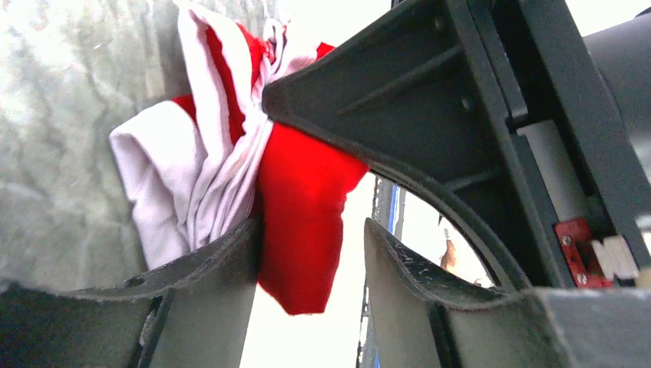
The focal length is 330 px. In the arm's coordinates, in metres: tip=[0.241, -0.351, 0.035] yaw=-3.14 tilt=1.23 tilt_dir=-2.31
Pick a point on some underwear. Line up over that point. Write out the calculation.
Underwear: pixel (301, 191)
Going straight down, the gripper lands at: (260, 218)
Error right in the picture ≈ -0.027 m (measured in the arm's xy plane; from this camera angle, the point appears right of the landing spot)
Error up in the picture ≈ 0.019 m
Picture right, in the arm's axes = (cos(yaw), sin(yaw)) = (cos(-3.14), sin(-3.14)) = (-1.000, -0.002)
Picture up, in the arm's axes = (-sin(yaw), cos(yaw)) = (0.002, -1.000)
Move = error right × picture right + error up × picture up = -0.027 × (-1.000, -0.002) + 0.019 × (0.002, -1.000) = (0.027, -0.019) m
Target = tip + move = (0.241, -0.351) + (0.027, -0.019) = (0.268, -0.370) m
Distance to move = √(0.027² + (-0.019)²) = 0.033 m
Lined up before moving (within 0.02 m)? 0.033 ≥ 0.02, so no
